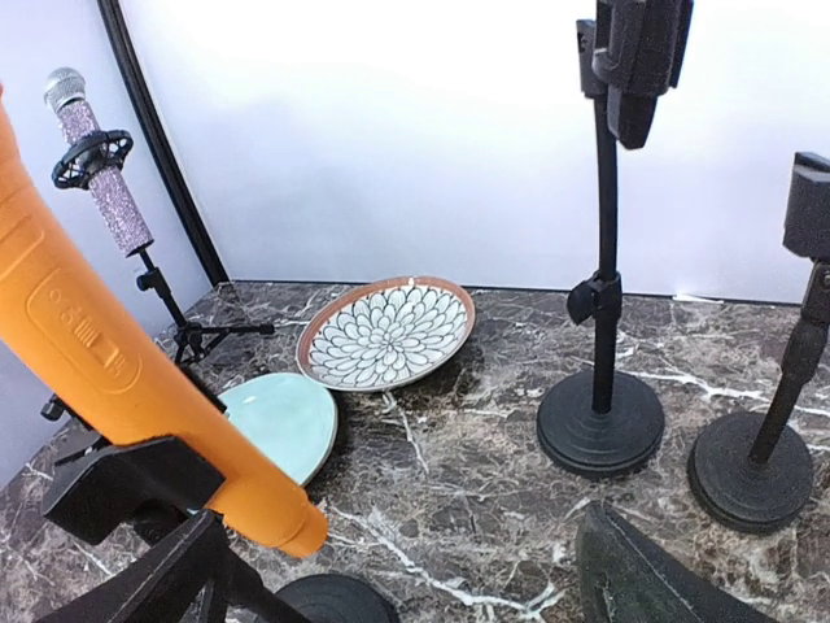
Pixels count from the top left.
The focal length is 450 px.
1. What's the remaining forward stroke to the patterned plate seen at (393, 330)? In mm, please. Number only.
405
2. The orange microphone seen at (65, 323) — how far ahead of the fingertips along the approach axis? In mm, please. Number only.
18
3. L/R offset to the patterned plate seen at (393, 330) from the tips? In mm, please. Number only. Use signs: + is right.
-13
4. How far must I translate sideways so my jaws align with the orange microphone seen at (65, 323)? In mm, please. Number only. Use signs: + is right.
-86
5. wrist view, how much up or down to line the jaws with the orange microphone seen at (65, 323)? In mm, please. Number only. Use signs: + is down.
-46
